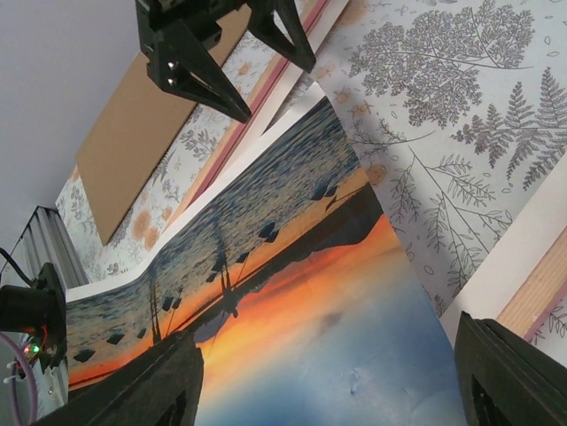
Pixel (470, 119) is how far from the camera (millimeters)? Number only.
252
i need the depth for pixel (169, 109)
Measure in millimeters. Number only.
563
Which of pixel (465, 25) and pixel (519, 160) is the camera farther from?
pixel (465, 25)
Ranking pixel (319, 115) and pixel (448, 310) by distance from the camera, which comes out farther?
pixel (319, 115)
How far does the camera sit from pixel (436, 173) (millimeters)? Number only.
257
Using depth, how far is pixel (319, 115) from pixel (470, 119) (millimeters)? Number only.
118
